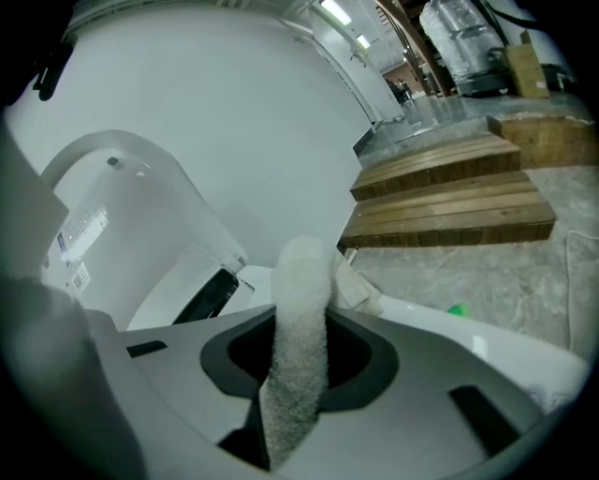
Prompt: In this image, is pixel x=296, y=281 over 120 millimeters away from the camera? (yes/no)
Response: no

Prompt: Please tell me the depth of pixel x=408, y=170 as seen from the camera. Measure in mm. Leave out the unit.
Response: 613

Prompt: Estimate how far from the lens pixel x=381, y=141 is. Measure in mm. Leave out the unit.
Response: 987

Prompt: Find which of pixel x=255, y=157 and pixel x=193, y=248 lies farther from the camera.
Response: pixel x=255, y=157

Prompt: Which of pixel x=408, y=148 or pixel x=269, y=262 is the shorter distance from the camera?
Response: pixel x=269, y=262

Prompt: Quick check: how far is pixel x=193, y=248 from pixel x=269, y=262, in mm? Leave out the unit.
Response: 330

